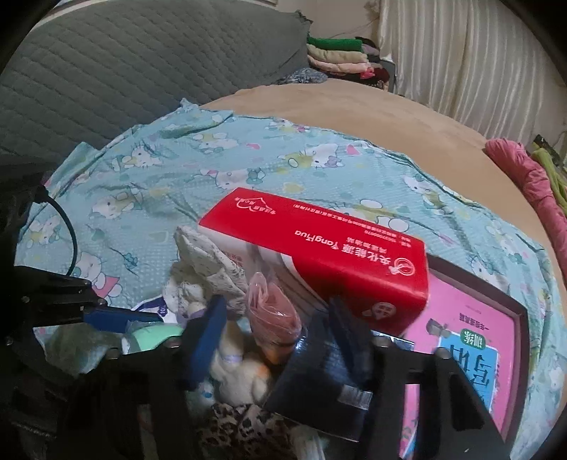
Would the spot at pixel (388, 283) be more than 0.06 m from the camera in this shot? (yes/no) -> Yes.
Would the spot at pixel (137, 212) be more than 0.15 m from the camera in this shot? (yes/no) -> Yes.
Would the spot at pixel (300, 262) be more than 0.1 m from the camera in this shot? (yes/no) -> Yes.
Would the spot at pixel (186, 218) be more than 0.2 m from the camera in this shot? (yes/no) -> Yes.
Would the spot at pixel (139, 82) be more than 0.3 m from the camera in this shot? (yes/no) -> Yes.
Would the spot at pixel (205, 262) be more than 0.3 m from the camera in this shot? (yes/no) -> No.
